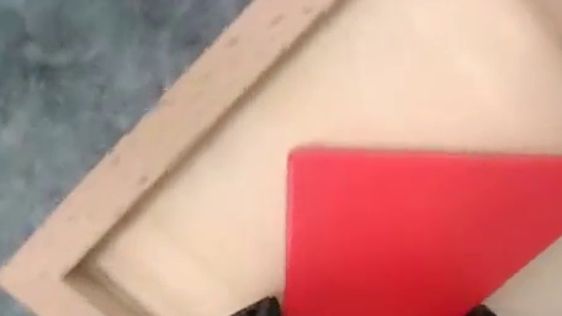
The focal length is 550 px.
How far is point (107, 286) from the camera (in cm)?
12.9
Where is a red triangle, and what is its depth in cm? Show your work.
Location: (402, 240)
Endpoints: (332, 151), (464, 313)
Size in pixels = √((464 − 332)² + (313 − 151)²) = 209 px
Actual size ≈ 4.7 cm
Distance from the camera = focal length × actual size ÷ size in pixels = 550 × 4.7 ÷ 209 = 12.4 cm
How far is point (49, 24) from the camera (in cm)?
11.2
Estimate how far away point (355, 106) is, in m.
0.121
